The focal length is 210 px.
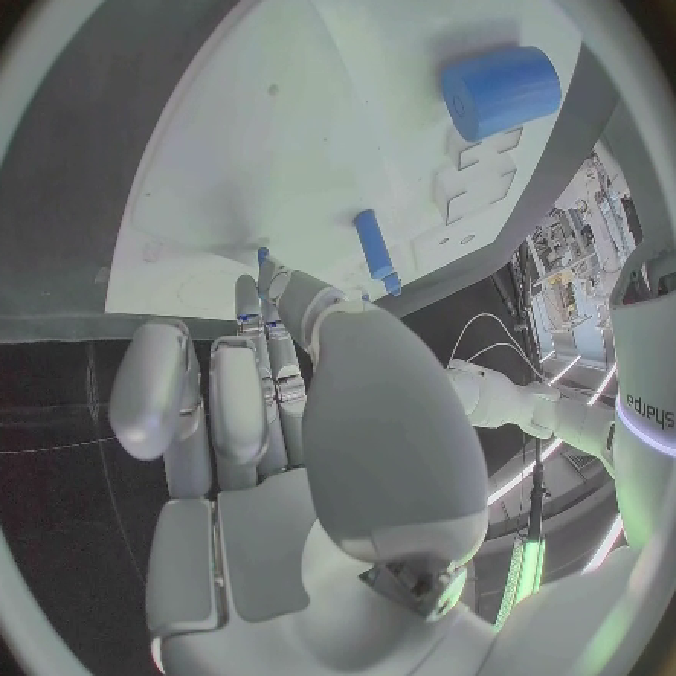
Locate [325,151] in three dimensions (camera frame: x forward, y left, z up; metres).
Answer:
(0.099, 0.006, 0.083)

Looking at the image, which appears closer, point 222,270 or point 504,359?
point 222,270

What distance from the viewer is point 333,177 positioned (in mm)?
118

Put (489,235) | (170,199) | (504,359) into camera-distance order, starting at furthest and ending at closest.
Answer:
(504,359), (489,235), (170,199)

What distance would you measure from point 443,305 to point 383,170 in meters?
0.681

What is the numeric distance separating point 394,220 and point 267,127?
0.133 metres

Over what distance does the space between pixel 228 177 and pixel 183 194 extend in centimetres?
2.6

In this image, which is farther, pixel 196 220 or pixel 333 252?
pixel 333 252

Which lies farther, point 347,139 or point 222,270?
point 222,270

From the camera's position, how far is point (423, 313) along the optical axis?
72.7 cm

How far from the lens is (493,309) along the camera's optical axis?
65.6 cm

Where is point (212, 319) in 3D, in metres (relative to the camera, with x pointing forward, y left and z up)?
(0.242, 0.164, 0.020)

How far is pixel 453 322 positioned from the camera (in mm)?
694

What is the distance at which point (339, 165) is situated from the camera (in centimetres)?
11.0

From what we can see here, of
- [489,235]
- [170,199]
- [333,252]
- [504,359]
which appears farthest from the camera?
[504,359]

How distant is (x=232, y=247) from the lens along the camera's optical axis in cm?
14.1

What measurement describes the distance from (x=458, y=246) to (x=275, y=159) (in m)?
0.281

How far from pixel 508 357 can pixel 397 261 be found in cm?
69.9

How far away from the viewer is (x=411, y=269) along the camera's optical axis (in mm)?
302

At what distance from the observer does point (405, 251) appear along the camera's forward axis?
9.39 inches

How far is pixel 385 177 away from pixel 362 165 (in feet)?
0.075

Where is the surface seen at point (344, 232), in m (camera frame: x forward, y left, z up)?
(0.174, -0.006, 0.074)

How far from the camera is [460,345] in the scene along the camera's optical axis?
68.6 centimetres
